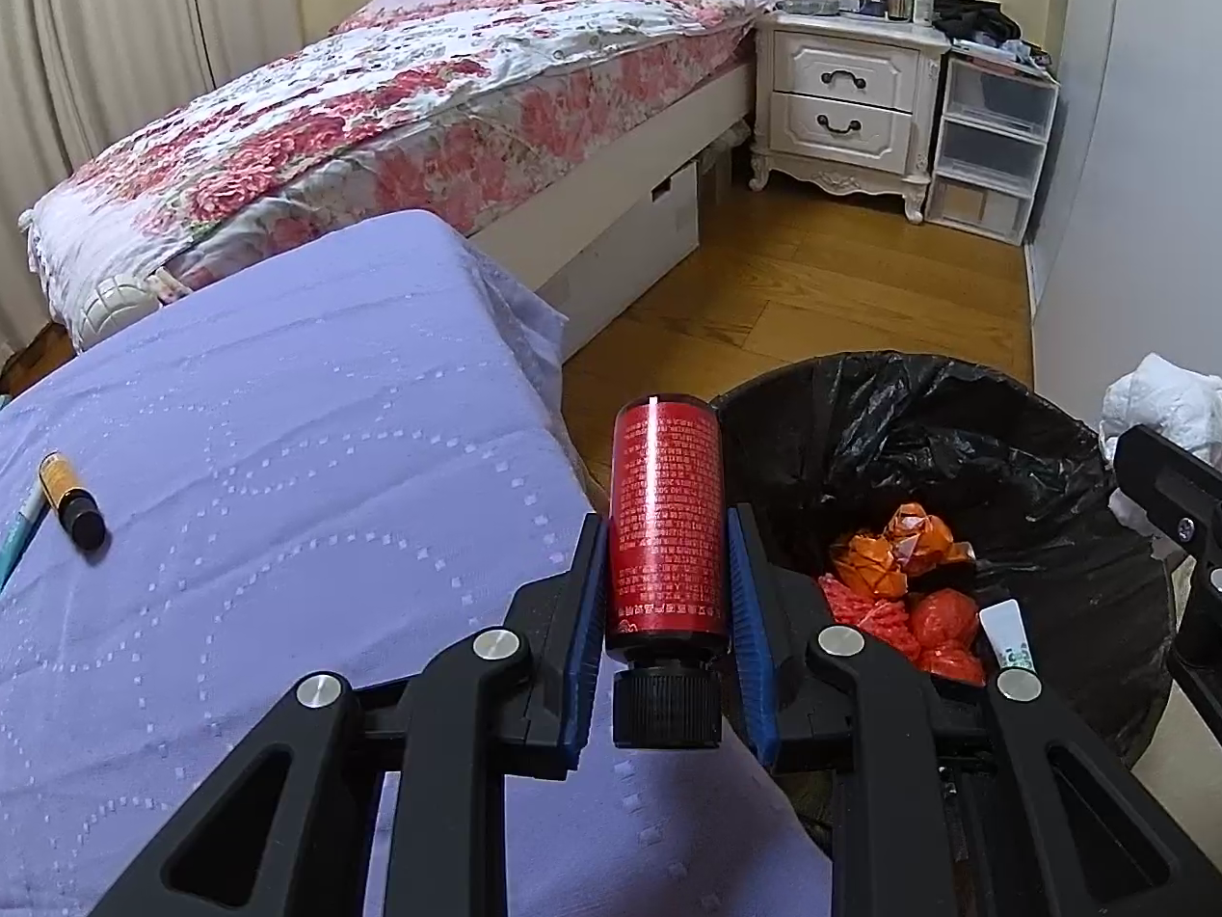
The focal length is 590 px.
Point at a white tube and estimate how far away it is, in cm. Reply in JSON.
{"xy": [1003, 618], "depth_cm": 27.6}
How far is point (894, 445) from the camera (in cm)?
31.7
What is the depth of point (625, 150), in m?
1.083
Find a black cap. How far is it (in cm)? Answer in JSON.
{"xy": [666, 709], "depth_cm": 9.1}
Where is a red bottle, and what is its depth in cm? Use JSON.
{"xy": [666, 627], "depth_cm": 9.5}
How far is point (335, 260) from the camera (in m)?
0.311
